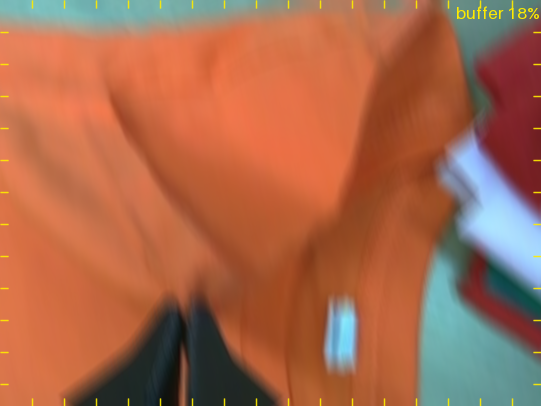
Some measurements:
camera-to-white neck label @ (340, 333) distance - 265 millimetres
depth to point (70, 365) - 288 millimetres
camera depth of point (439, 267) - 280 millimetres
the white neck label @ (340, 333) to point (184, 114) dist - 118 millimetres
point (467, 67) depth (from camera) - 285 millimetres
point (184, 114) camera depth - 269 millimetres
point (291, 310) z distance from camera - 279 millimetres
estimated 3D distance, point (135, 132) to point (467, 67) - 151 millimetres
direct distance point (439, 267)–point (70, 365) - 181 millimetres
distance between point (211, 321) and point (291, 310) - 155 millimetres
